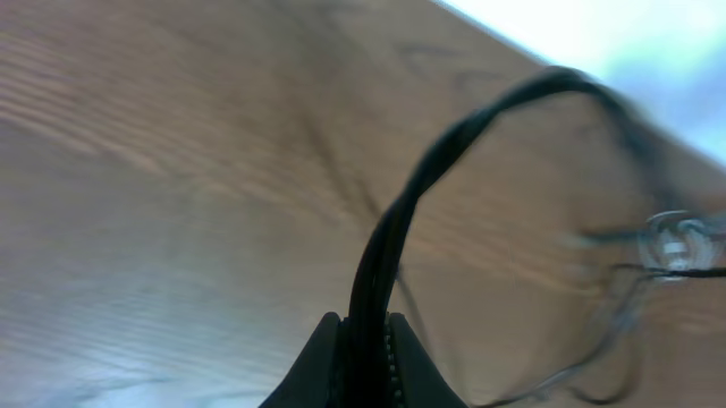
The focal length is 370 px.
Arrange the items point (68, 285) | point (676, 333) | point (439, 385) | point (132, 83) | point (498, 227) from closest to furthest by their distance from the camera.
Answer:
point (439, 385), point (68, 285), point (132, 83), point (498, 227), point (676, 333)

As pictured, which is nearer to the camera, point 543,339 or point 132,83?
point 132,83

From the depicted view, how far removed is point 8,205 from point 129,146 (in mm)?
104

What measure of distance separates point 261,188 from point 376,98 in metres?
0.182

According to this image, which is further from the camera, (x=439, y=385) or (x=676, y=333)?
(x=676, y=333)

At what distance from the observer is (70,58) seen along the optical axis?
34.0 centimetres

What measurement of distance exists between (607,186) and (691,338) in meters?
0.320

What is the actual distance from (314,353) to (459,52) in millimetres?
528

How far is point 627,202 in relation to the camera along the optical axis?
62.1 cm

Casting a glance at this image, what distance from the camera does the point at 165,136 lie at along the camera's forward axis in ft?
1.190

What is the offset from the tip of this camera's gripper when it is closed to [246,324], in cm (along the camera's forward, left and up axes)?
(27.6, 11.9, -8.8)

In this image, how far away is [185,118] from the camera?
1.220 feet

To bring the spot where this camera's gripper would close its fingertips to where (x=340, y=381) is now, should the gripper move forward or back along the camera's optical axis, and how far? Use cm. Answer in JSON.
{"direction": "back", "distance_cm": 2.2}

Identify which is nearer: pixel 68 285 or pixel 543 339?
pixel 68 285

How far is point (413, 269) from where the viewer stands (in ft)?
1.477

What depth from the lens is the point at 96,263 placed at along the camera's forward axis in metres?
0.329

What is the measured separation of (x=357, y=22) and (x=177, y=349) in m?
0.419

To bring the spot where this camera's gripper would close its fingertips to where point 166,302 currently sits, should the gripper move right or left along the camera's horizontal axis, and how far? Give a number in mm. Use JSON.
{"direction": "left", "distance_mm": 188}

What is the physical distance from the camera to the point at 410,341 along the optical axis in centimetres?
7.7

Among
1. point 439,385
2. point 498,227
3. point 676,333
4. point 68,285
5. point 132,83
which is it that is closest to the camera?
point 439,385

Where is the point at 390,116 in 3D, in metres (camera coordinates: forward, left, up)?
(0.464, -0.031, 0.111)

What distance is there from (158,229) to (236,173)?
9.1cm

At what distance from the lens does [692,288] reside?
0.661m

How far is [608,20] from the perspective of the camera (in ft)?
1.581

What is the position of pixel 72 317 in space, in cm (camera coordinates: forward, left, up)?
(31.8, 25.7, -9.9)

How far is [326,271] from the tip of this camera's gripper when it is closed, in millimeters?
319

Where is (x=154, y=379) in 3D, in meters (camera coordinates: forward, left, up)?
(0.336, 0.194, -0.161)
